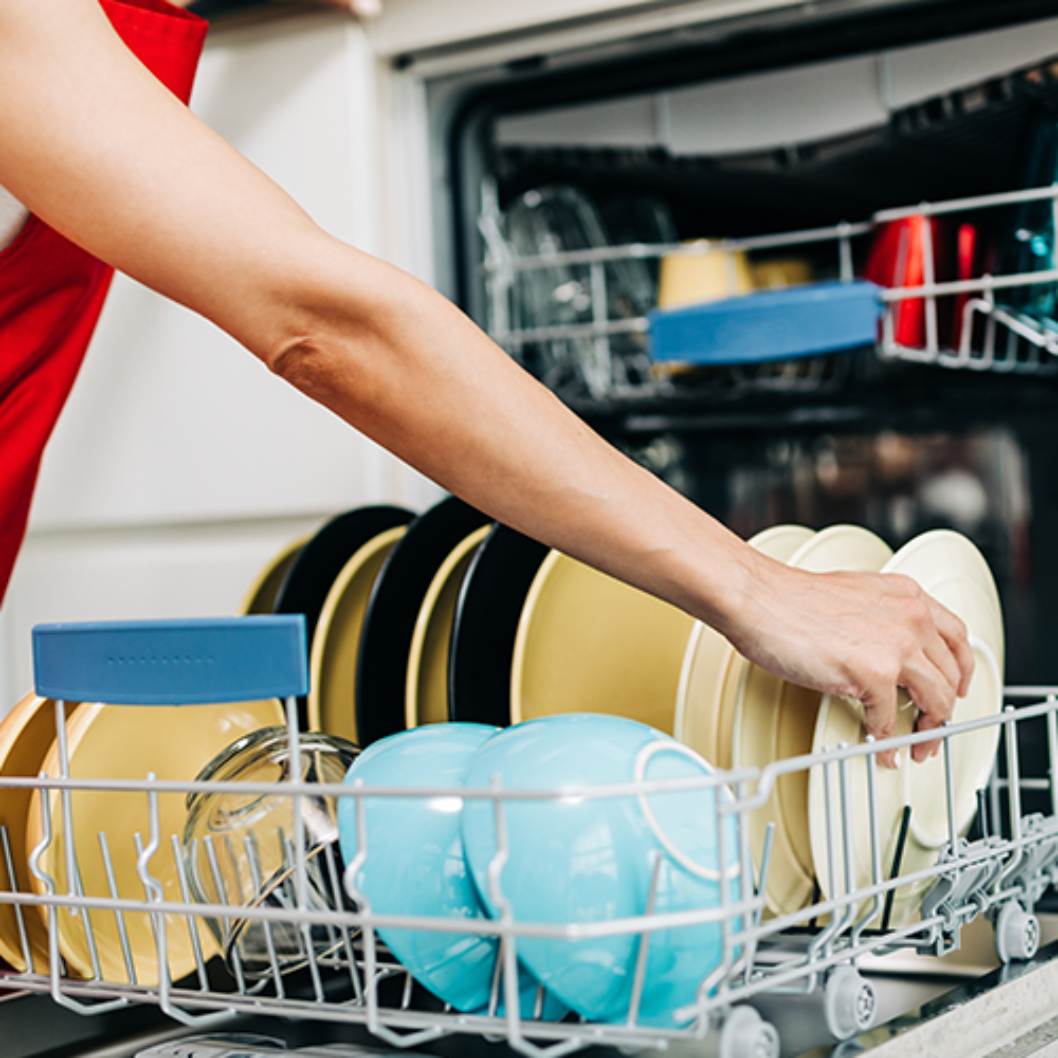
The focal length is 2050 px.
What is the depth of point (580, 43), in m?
1.606
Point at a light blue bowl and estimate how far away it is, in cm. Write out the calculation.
Position in the image: (604, 860)
Endpoints: (540, 720), (676, 1023)
Span in the image = sqrt((676 - 540)**2 + (1023 - 720)**2) = 332 px
True span ~ 15.6 cm
Distance = focal length * true span / span in the image = 2050 * 15.6 / 332 = 96.3 cm
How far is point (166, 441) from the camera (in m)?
1.773
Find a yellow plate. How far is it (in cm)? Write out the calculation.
Position in the image: (919, 779)
Endpoints: (894, 923), (974, 546)
Span in the image = sqrt((974 - 894)**2 + (923 - 546)**2) = 385 px
True span ~ 23.8 cm
Distance = focal length * true span / span in the image = 2050 * 23.8 / 385 = 126.7 cm
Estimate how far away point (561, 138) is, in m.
1.764
